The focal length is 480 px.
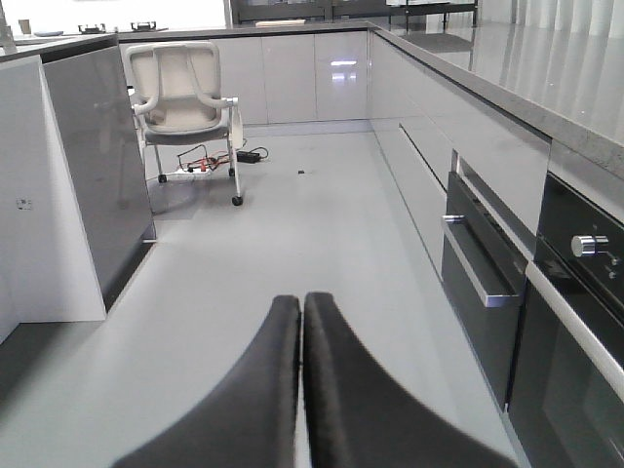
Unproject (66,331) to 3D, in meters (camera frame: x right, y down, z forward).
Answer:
(-0.803, 0.406, 1.674)

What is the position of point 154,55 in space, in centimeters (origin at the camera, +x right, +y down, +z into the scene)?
(-68.9, -74.8, 229.2)

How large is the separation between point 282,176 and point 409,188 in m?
0.978

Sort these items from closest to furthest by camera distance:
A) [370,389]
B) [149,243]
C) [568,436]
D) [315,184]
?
[370,389] → [568,436] → [149,243] → [315,184]

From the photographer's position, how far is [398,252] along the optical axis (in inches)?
80.70

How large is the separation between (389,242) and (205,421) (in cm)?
211.6

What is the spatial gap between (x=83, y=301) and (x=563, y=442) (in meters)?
1.500

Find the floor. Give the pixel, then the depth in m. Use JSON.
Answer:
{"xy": [292, 214], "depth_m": 2.477}

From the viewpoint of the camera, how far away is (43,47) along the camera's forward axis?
56.26 inches

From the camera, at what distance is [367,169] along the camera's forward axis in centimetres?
305.0

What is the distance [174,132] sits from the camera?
246.5 cm

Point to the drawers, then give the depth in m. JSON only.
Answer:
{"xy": [478, 262], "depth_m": 1.171}

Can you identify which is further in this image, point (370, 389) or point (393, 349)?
point (393, 349)

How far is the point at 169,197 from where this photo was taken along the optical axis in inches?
110.26

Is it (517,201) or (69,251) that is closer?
(517,201)

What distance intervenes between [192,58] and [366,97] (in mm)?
1784

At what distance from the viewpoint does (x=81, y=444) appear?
4.051 feet

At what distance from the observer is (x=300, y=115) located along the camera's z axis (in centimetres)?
385.6

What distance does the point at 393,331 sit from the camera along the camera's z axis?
5.176ft
